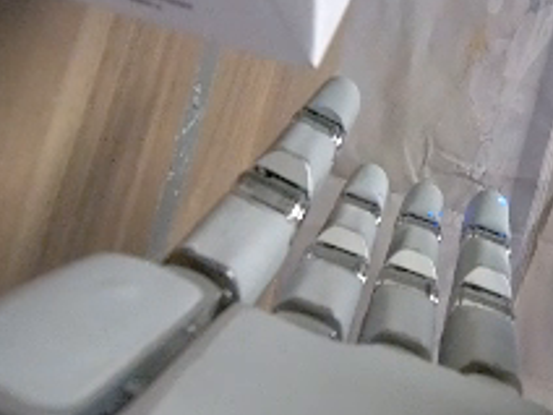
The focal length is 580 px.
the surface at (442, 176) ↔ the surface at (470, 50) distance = 0.11 metres.
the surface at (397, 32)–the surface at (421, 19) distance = 0.02 metres.
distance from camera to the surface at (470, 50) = 0.48 metres.
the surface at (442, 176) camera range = 0.48 metres.
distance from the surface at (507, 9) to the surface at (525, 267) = 0.21 metres.
